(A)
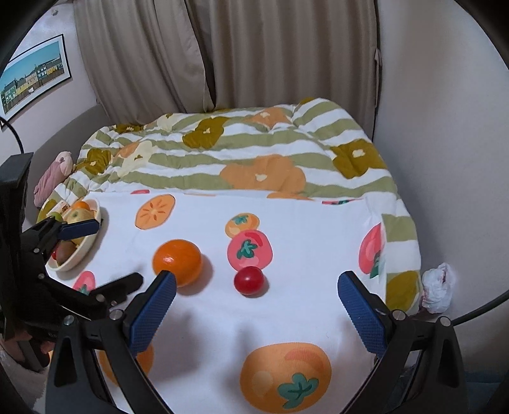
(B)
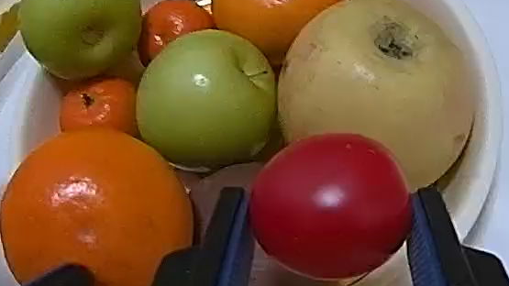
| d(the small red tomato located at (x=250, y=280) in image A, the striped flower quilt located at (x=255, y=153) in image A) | 589 mm. |
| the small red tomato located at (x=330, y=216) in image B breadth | 32 mm. |
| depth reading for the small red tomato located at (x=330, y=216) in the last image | 105 mm. |
